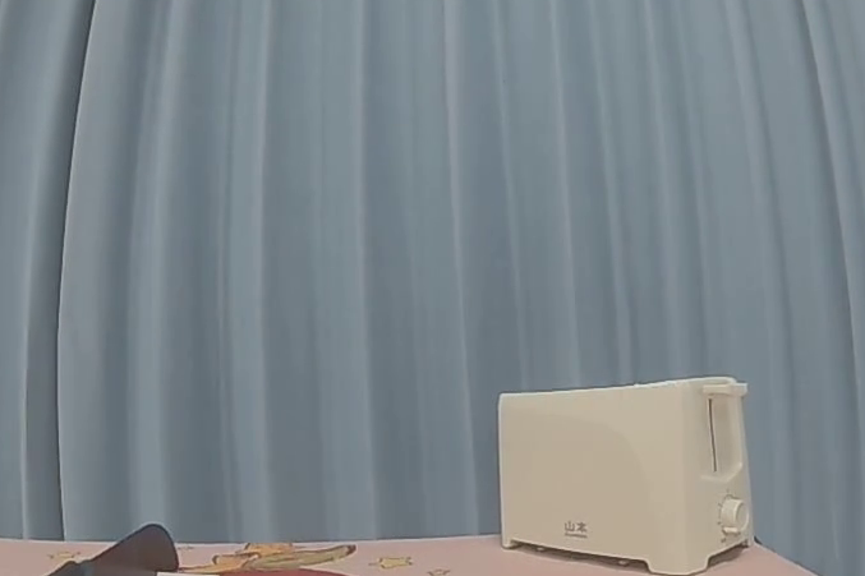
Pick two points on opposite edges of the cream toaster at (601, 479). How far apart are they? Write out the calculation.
Actual size ≈ 23.5 cm
Opposite edges: (501, 484), (746, 473)
Apparent size = √((746 - 501)² + (484 - 473)²) = 245 px
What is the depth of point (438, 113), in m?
1.26
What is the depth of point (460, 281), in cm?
122.0
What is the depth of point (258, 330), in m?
1.20
